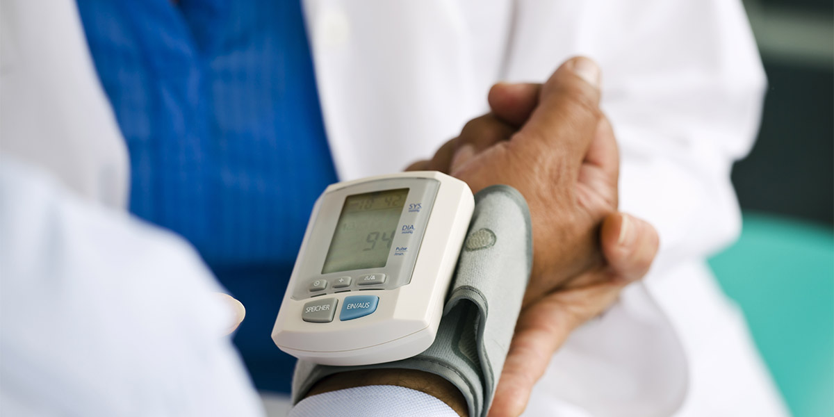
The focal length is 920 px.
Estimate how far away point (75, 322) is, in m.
0.220
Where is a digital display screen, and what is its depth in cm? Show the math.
Pixel: (365, 231)
Endpoints: (329, 272), (399, 188)
Apparent span = sqrt((399 - 329)^2 + (272 - 188)^2) = 109 px
Real span ≈ 4.3 cm
Distance from the camera = focal length * real span / apparent span = 920 * 4.3 / 109 = 36.3 cm
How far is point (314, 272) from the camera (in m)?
0.359
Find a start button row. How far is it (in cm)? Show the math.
Pixel: (347, 311)
Endpoints: (301, 313), (379, 303)
Apparent span = sqrt((379 - 301)^2 + (313 - 303)^2) = 79 px
Real span ≈ 2.9 cm
Distance from the camera = focal length * real span / apparent span = 920 * 2.9 / 79 = 33.8 cm
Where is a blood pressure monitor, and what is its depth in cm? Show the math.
Pixel: (374, 270)
Endpoints: (307, 359), (445, 176)
Apparent span = sqrt((445 - 307)^2 + (359 - 176)^2) = 229 px
Real span ≈ 8.7 cm
Distance from the camera = focal length * real span / apparent span = 920 * 8.7 / 229 = 35.0 cm
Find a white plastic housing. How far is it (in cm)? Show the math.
Pixel: (397, 304)
Endpoints: (312, 361), (474, 204)
Apparent span = sqrt((474 - 312)^2 + (361 - 204)^2) = 226 px
Real span ≈ 8.3 cm
Distance from the camera = focal length * real span / apparent span = 920 * 8.3 / 226 = 33.8 cm
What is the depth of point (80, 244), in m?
0.224
